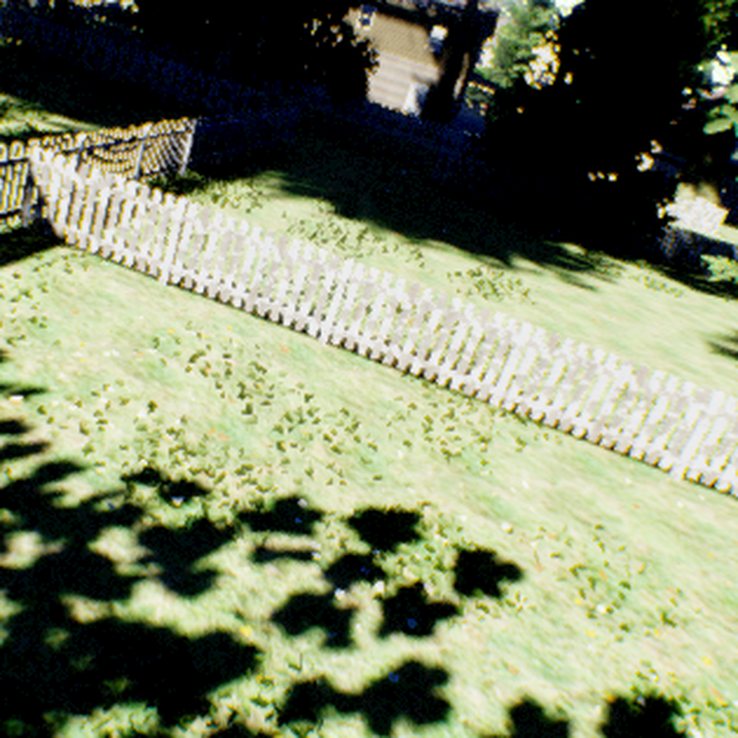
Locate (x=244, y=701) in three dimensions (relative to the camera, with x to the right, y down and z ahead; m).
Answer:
(-0.82, 2.11, 5.01)

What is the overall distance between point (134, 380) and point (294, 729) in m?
4.30

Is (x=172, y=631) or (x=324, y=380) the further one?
(x=324, y=380)

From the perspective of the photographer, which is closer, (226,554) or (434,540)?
(226,554)

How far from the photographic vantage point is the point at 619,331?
1649 centimetres

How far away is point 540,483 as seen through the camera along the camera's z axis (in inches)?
360

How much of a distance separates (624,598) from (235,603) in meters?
3.87

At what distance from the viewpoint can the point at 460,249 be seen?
739 inches

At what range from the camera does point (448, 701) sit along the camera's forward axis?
572 cm

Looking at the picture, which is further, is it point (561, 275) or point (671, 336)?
point (561, 275)

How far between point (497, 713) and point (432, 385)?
5355 mm

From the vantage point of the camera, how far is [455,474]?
866 centimetres

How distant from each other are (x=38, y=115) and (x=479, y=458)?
15811mm

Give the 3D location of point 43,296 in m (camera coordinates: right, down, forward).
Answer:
(-4.13, -0.93, 9.09)

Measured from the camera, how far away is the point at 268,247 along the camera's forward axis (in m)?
10.2

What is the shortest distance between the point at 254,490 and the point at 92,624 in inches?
83.4

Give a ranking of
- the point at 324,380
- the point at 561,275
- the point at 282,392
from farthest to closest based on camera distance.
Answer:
the point at 561,275, the point at 324,380, the point at 282,392

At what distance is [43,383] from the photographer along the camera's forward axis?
742cm

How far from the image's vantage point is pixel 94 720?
4567 mm

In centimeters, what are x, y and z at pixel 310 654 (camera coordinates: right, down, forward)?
(-45, 202, 562)

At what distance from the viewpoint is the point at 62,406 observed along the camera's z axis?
7.12 meters

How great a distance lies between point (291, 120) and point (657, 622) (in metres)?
21.4

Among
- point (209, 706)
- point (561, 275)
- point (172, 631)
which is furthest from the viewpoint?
point (561, 275)
